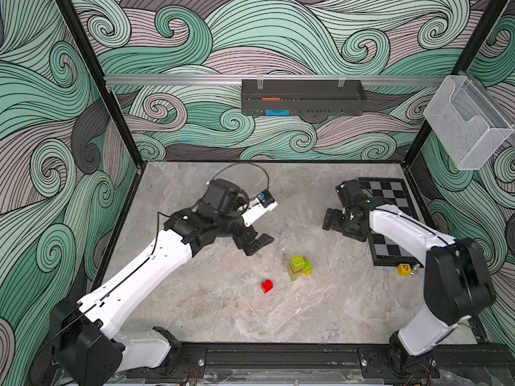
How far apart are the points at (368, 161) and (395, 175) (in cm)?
14.6
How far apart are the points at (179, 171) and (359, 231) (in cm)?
76.5
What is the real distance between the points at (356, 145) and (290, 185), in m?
0.345
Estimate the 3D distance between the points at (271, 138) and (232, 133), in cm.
16.8
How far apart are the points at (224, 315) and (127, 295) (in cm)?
46.5
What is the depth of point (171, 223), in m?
0.527
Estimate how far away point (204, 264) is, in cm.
93.5
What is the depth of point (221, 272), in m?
0.916
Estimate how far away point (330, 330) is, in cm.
80.5
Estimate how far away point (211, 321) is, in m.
0.822
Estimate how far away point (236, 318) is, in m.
0.826
